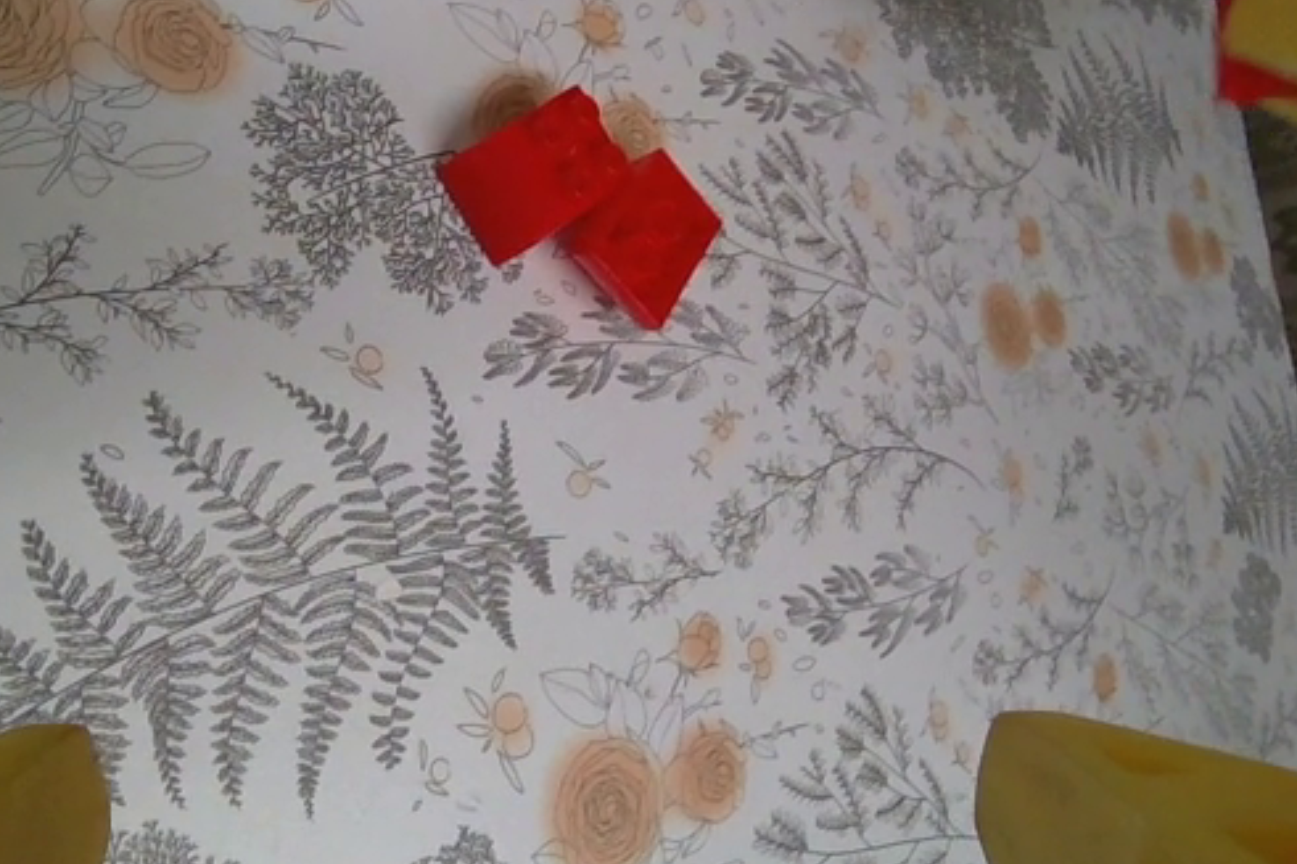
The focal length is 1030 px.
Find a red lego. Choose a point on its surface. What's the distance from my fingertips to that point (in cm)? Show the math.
Where the fingertips would meet: pixel (541, 764), depth: about 9.4 cm
Red lego: pixel (545, 167), depth: about 28.4 cm
Ahead = object depth - fingertip depth = 28.4 - 9.4 = 19.0 cm
Right of the fingertips: about 0.5 cm
Down from the fingertips: about -9.5 cm
Straight-line distance = sqrt(ahead^2 + right^2 + down^2) = sqrt(19.0^2 + 0.5^2 + (-9.5)^2) = 21.2 cm
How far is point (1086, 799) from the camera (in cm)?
7.7
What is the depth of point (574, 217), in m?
0.290
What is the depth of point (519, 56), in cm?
31.1
